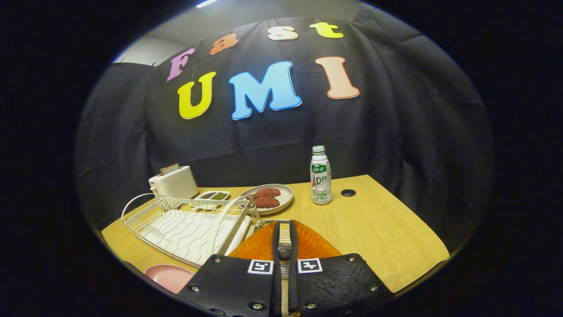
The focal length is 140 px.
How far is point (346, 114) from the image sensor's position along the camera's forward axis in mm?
563

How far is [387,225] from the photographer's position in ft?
0.790

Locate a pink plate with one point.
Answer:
(169, 275)

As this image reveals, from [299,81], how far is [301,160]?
0.415m

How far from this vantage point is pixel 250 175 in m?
0.691

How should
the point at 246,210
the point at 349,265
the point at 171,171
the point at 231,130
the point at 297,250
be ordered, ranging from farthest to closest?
the point at 231,130 > the point at 171,171 > the point at 246,210 > the point at 297,250 > the point at 349,265

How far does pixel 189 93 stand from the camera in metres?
0.624

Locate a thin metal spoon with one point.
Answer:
(285, 253)

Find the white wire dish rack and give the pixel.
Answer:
(185, 226)

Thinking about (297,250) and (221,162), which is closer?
(297,250)

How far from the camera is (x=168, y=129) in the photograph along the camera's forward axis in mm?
685

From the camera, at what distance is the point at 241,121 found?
637mm

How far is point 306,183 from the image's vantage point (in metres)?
0.622

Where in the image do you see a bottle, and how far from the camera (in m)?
(321,176), 0.389 m

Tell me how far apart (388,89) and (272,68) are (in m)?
0.588

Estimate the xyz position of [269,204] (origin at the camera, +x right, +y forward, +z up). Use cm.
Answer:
(-5.3, 43.4, -14.6)

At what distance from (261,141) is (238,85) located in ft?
1.190

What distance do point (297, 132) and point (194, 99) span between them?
646mm

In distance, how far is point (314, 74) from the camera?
1.748ft

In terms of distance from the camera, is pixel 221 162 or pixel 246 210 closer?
pixel 246 210

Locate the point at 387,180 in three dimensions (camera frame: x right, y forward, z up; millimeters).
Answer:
(521, 608, -95)

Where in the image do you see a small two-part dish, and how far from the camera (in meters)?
[213,195], 0.560 meters

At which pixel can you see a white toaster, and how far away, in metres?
(173, 182), 0.467 metres
